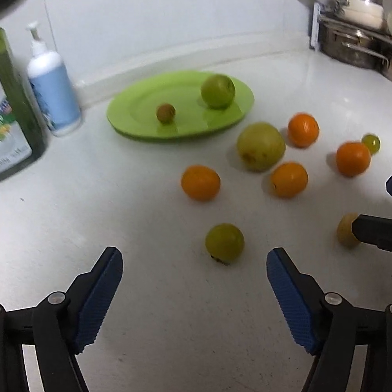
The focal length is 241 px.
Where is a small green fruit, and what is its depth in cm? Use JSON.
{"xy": [224, 242], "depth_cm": 16.9}
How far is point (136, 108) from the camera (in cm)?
36.0
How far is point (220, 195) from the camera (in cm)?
23.1
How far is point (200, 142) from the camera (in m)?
0.292
